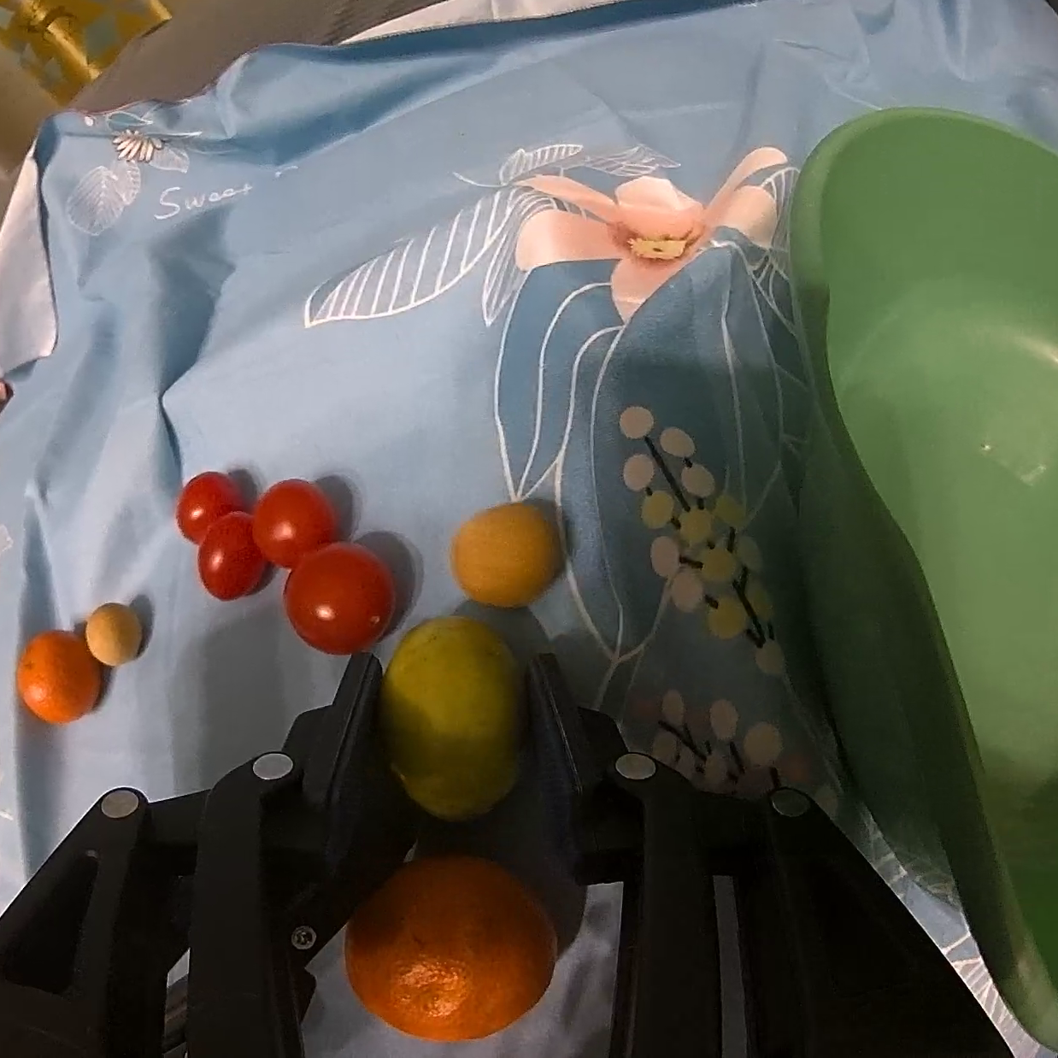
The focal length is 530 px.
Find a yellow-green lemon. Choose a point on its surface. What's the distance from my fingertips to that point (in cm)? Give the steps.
Where the fingertips would meet: at (463, 677), depth ≈ 12.9 cm
Yellow-green lemon: at (451, 716), depth ≈ 9.9 cm
Ahead = object depth - fingertip depth = 9.9 - 12.9 = -3.0 cm
Right of the fingertips ≈ -0.3 cm
Down from the fingertips ≈ -0.1 cm
Distance = √(ahead² + right² + down²) = √((-3.0)² + (-0.3)² + (-0.1)²) = 3.0 cm
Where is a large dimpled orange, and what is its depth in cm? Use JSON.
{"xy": [451, 948], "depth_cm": 7.4}
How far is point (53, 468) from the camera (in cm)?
22.1
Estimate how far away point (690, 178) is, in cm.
16.4
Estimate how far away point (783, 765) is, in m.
0.070
